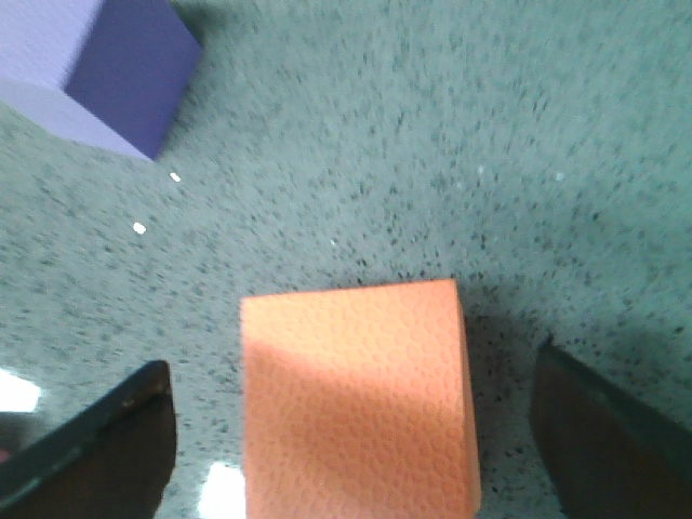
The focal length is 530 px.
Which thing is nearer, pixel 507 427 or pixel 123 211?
pixel 507 427

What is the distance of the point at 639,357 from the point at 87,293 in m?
0.216

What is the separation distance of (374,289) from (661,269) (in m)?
0.109

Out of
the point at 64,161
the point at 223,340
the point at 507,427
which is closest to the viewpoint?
the point at 507,427

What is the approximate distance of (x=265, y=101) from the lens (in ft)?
0.781

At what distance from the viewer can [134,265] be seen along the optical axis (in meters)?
0.231

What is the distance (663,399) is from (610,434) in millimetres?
107

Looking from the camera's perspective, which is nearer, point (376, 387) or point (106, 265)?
point (376, 387)

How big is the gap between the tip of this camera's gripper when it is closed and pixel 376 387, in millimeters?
15

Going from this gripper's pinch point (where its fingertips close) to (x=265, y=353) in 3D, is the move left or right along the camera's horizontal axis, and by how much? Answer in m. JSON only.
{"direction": "left", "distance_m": 0.023}

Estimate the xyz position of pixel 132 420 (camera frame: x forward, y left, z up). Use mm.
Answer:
(94, 37, -30)

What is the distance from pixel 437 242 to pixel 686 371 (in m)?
0.090

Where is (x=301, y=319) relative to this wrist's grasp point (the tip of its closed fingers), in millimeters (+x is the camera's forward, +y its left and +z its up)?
(24, 14, 13)

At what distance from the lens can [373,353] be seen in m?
0.133

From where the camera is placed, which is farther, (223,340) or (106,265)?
(106,265)

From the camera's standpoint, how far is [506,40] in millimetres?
219

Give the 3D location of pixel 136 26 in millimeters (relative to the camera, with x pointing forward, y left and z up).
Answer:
(208, 80, 85)

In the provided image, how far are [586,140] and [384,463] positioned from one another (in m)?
0.143

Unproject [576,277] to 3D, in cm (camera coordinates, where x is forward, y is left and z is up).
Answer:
(18.8, -8.2, -1.1)

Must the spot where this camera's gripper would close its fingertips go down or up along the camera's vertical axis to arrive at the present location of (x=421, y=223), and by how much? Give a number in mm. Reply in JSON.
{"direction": "up", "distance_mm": 41}

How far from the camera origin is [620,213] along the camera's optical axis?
0.190 m

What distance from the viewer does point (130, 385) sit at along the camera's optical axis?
10.0 cm

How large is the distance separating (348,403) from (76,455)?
0.220 feet

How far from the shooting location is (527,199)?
0.654ft

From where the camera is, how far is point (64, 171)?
0.253m

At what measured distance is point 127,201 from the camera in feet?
0.788

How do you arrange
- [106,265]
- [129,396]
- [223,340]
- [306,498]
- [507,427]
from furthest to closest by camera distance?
[106,265], [223,340], [507,427], [306,498], [129,396]
